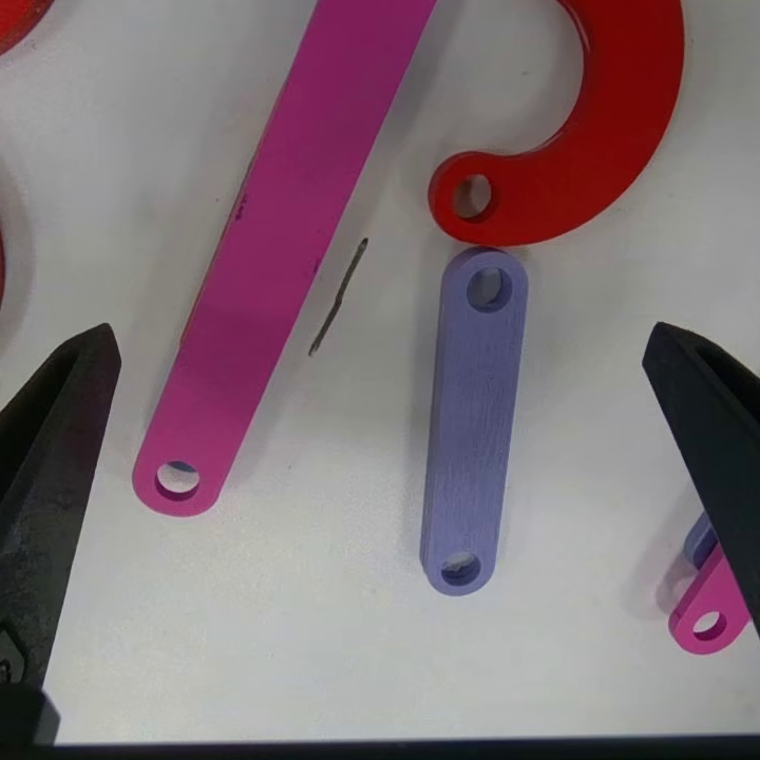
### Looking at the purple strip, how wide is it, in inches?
0.7 in

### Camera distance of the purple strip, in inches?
6.2 in

